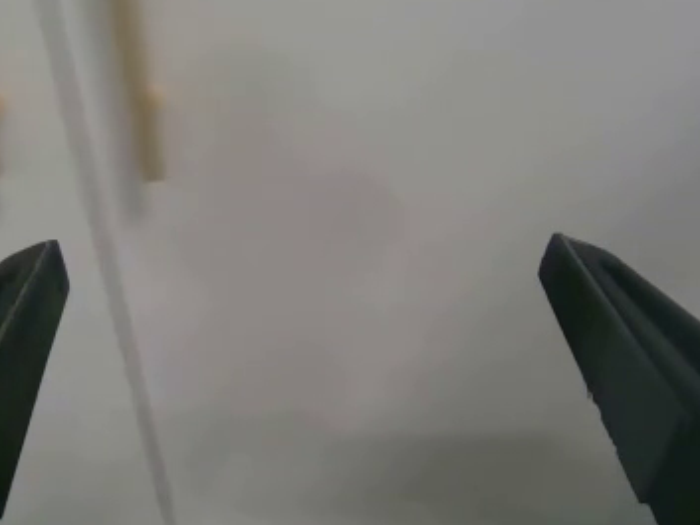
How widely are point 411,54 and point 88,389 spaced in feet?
1.02

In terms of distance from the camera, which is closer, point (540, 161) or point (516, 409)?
point (540, 161)

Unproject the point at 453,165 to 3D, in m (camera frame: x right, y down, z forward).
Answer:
(0.050, -0.048, 0.332)

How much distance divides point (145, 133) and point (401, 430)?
308 millimetres

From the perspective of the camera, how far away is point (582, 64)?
0.30 metres

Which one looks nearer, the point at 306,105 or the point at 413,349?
the point at 306,105

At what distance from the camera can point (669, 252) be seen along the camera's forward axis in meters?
0.39

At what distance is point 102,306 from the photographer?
374 mm

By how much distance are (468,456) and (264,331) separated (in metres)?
0.23

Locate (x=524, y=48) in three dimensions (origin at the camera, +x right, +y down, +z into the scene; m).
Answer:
(0.074, -0.093, 0.293)

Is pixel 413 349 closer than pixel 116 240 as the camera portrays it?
No

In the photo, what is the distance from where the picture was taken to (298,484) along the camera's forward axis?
543mm

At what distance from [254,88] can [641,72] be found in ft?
0.57

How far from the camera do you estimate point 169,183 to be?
1.049ft

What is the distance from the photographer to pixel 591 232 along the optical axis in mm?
374

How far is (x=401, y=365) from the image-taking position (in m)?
0.44

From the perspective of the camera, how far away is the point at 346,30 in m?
0.28
